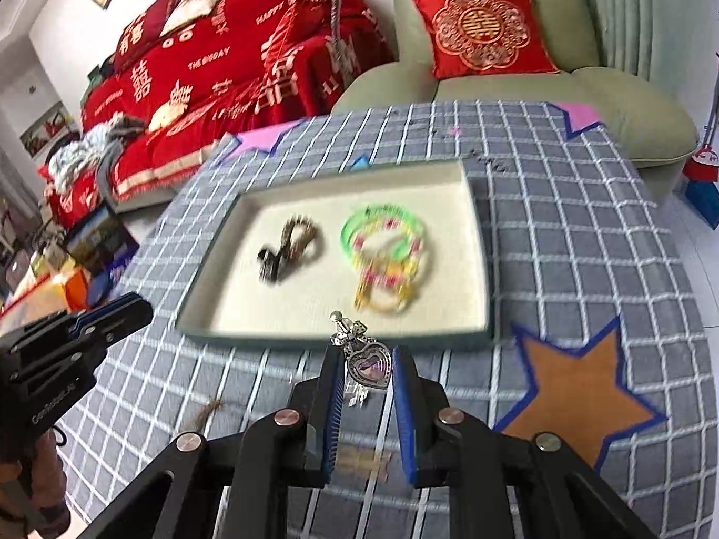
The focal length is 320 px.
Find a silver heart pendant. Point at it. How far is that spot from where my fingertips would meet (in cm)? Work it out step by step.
Where the fingertips would meet: pixel (368, 364), depth ~ 12.9 cm
Silver heart pendant: pixel (370, 365), depth ~ 13.0 cm
Ahead = object depth - fingertip depth = 13.0 - 12.9 = 0.1 cm
Right of the fingertips ~ 0.1 cm
Down from the fingertips ~ 0.1 cm
Straight-line distance = sqrt(ahead**2 + right**2 + down**2) = sqrt(0.1**2 + 0.1**2 + 0.1**2) = 0.2 cm
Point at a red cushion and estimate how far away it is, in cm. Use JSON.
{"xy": [484, 28], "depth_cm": 73.8}
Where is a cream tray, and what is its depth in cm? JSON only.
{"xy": [226, 306], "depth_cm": 32.7}
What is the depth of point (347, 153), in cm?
45.6
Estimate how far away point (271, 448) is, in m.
0.06
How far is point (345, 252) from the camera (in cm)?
32.0
